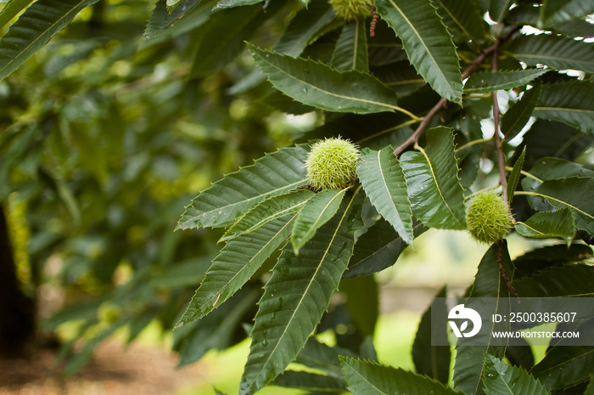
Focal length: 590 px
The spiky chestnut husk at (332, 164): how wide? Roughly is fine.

Looks like 50 mm.

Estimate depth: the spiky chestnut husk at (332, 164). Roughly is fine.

Looks like 511 mm.

